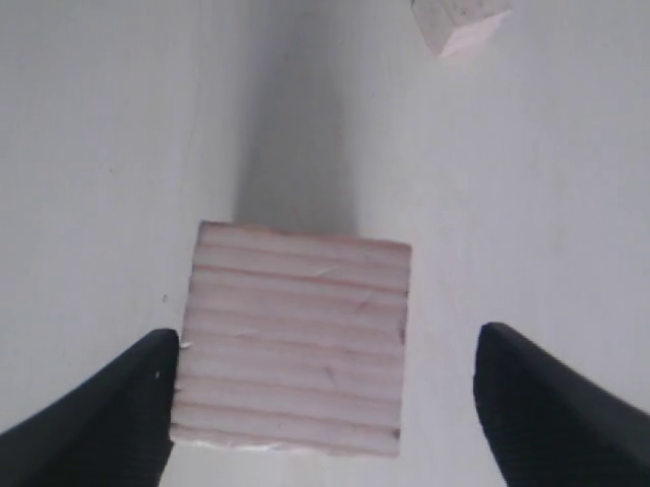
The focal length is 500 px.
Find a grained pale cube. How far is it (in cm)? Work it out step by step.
Position in the image: (291, 359)
Endpoints: (183, 331), (403, 354)
Size in the image = √((403 - 183)² + (354 - 331)²) = 221 px
Real size ≈ 4.8 cm
Distance from the camera = focal length × real size / size in the image = 500 × 4.8 / 221 = 10.9 cm
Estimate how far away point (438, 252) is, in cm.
31.2
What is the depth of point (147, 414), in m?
0.096
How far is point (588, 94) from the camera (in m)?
0.335
